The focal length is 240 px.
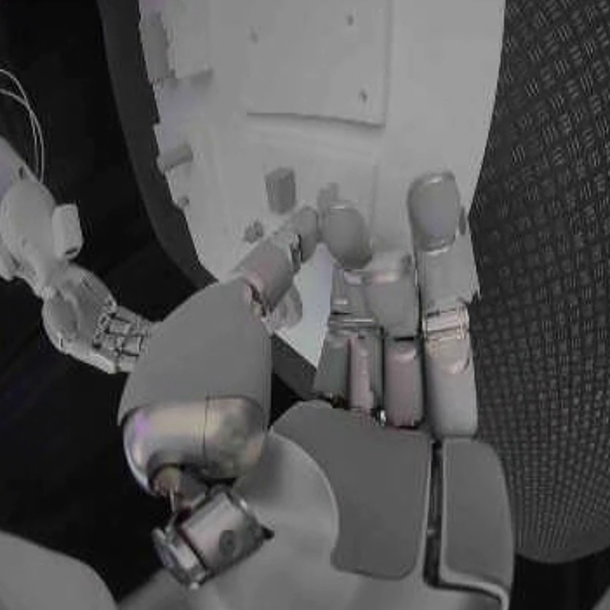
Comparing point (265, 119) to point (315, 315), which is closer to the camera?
point (265, 119)

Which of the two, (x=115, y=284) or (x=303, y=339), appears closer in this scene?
(x=303, y=339)

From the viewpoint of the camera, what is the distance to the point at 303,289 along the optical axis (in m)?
0.219

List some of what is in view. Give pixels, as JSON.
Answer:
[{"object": "board", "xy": [390, 9]}]

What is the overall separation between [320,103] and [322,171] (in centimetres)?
3.2

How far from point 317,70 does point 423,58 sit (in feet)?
0.178

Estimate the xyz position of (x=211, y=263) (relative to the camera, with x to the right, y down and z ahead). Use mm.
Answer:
(-156, -53, 369)

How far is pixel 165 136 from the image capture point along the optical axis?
24.3 centimetres

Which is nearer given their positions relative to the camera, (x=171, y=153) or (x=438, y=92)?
(x=438, y=92)

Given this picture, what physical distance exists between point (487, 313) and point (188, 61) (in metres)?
0.271

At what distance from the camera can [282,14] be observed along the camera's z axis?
0.290 ft

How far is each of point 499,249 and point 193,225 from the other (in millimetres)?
382

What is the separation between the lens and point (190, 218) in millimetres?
340

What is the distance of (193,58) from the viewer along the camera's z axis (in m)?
0.138

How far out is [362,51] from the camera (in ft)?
0.261

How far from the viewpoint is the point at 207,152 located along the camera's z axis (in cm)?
20.1

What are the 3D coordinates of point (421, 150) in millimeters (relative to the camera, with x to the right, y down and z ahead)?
(58, -60, 97)

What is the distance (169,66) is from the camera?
0.164 metres
